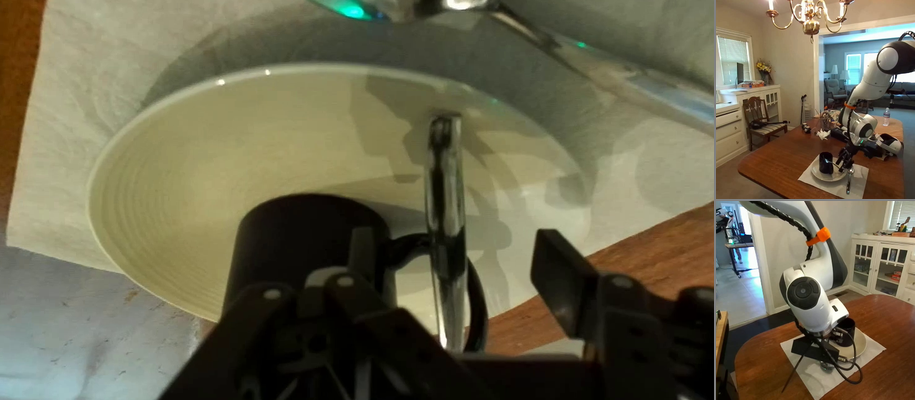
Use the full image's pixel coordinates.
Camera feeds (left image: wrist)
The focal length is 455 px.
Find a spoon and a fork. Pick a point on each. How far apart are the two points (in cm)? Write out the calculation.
Spoon: at (581, 57), depth ≈ 14.9 cm
Fork: at (446, 210), depth ≈ 16.2 cm
Gap in the image plane ≈ 6.6 cm
Depth gap = 16.2 − 14.9 = 1.3 cm
Straight-line distance = √(gap in the image plane² + depth gap²) = √(6.6² + 1.3²) = 6.7 cm
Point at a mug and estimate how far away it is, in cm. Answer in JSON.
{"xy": [299, 249], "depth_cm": 19.6}
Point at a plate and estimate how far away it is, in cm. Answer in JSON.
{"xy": [161, 186], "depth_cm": 19.0}
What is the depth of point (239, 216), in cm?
22.2
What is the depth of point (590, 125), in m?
0.185
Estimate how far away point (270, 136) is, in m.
0.174
